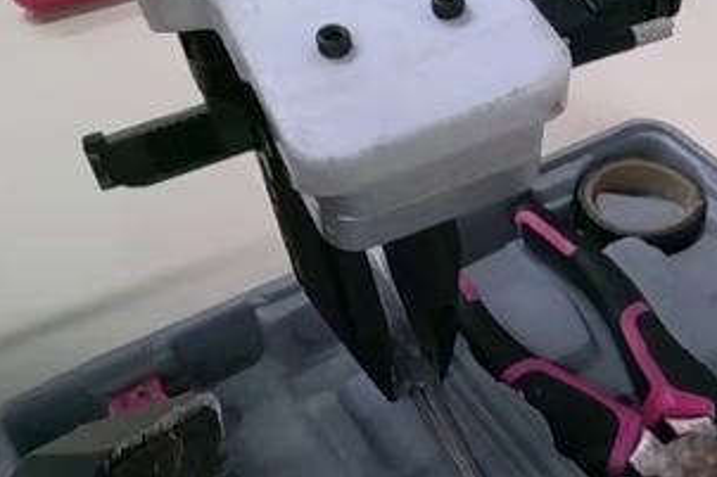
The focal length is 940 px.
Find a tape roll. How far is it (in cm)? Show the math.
Pixel: (630, 198)
Edge pixels: (575, 193), (706, 212)
Size in the image = sqrt((706 - 575)**2 + (212 - 193)**2) = 132 px
Actual size ~ 4.4 cm
Distance from the camera = focal length * actual size / size in the image = 940 * 4.4 / 132 = 31.3 cm
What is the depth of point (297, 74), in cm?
14.3
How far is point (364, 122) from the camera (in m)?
0.137
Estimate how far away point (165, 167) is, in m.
0.209
